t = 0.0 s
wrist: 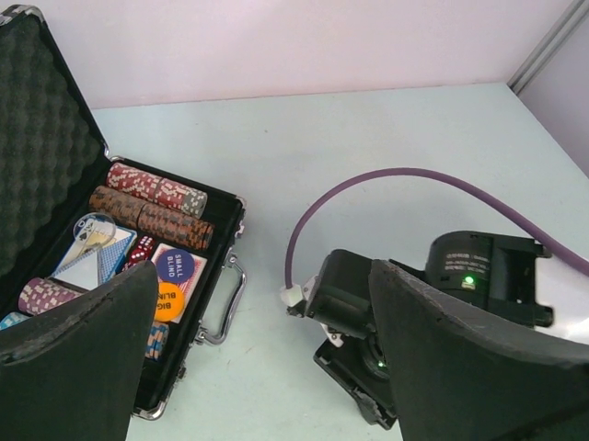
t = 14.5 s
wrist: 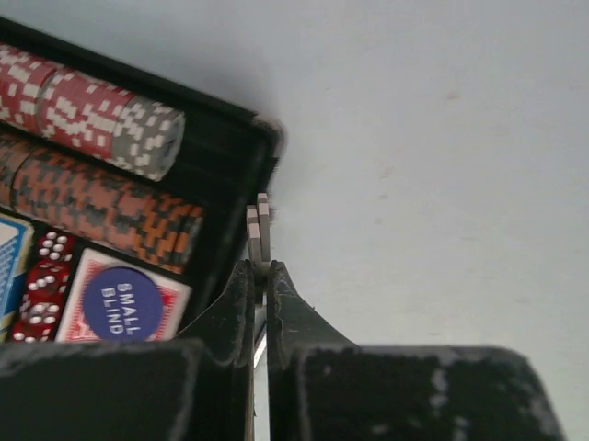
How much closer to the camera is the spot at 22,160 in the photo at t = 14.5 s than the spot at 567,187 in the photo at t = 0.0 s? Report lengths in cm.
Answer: 58.1 cm
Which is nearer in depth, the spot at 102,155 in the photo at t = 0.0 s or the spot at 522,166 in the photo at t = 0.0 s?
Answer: The spot at 102,155 in the photo at t = 0.0 s
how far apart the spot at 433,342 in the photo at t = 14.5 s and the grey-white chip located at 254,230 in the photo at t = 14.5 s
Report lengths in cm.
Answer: 18.2 cm
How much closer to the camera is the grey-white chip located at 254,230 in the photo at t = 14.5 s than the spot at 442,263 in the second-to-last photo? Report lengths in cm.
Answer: 14.3 cm
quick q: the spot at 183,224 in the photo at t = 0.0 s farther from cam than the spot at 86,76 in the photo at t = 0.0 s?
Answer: No
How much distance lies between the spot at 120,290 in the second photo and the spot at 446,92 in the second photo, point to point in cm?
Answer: 22.2 cm
